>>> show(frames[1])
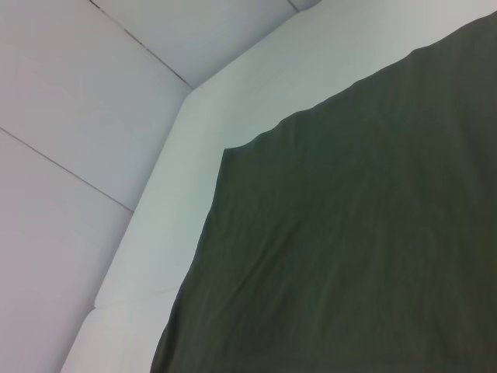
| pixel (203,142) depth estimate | 949 mm. |
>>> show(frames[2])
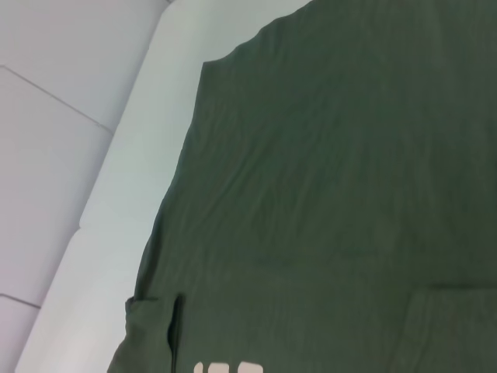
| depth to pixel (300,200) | 465 mm. |
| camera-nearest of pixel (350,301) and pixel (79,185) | Pixel (350,301). |
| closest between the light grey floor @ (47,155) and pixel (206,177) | Pixel (206,177). |
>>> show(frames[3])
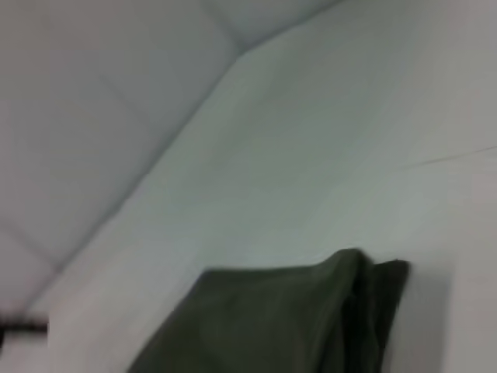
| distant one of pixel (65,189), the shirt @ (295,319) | Pixel (65,189). |
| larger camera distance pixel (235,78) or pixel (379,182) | Pixel (235,78). |
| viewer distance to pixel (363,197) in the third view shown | 510 mm. |
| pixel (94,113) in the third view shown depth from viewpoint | 1031 mm. |
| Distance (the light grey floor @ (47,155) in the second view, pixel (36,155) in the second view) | 20 mm. |
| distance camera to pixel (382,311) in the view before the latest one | 342 mm. |
